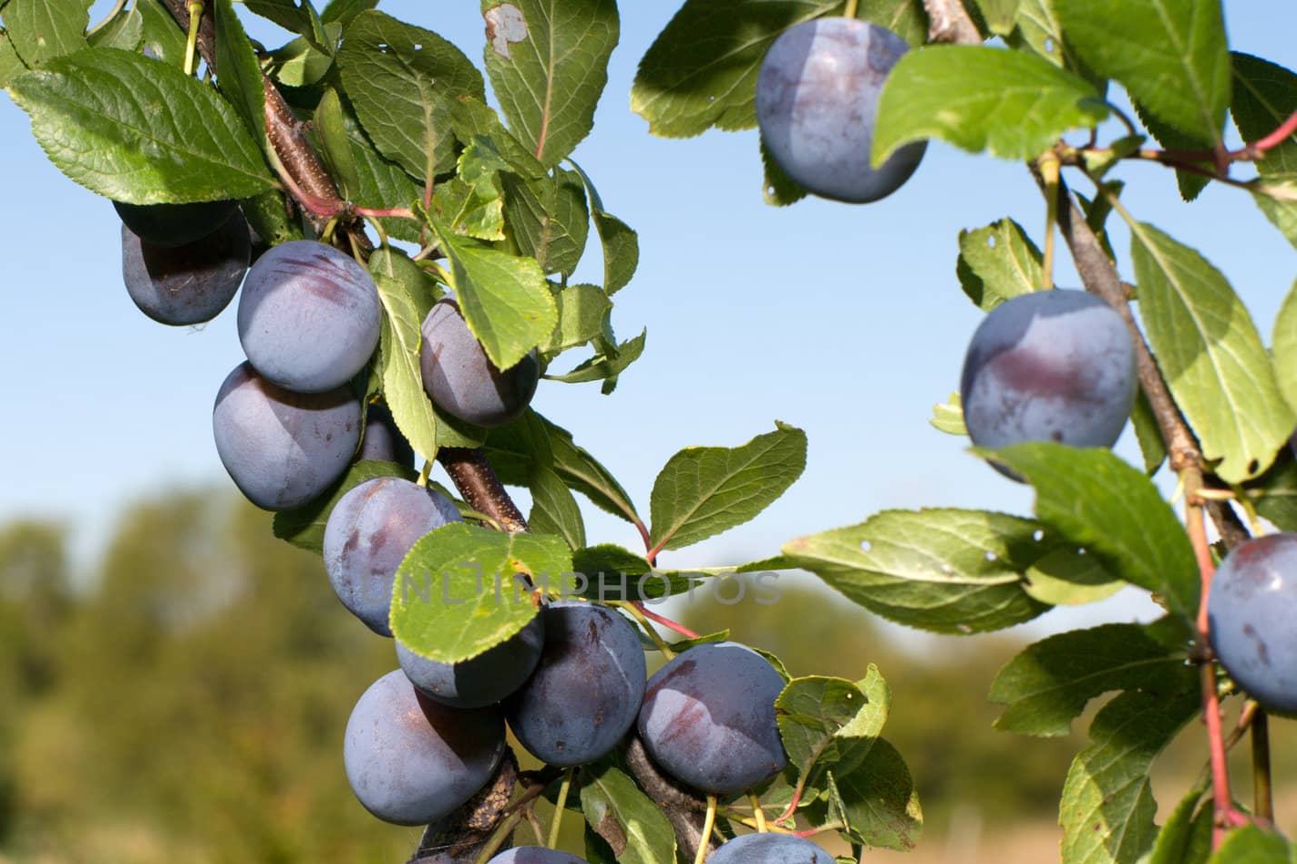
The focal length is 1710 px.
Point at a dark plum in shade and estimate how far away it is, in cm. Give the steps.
Position in the image: (830, 108)
Edges: (812, 21), (851, 201)
Span in pixels = √((851 - 812)² + (201 - 21)²) = 184 px
True span ≈ 3.2 cm
Depth = focal length · true span / span in pixels = 1710 · 3.2 / 184 = 29.7 cm
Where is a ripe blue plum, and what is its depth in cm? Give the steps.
Position in the image: (1049, 372)
Edges: (963, 400), (1134, 346)
Span in pixels = √((1134 - 963)² + (400 - 346)²) = 179 px
True span ≈ 2.8 cm
Depth = focal length · true span / span in pixels = 1710 · 2.8 / 179 = 26.7 cm
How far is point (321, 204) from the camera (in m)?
0.347
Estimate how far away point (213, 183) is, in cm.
32.5
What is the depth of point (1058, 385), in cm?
26.6
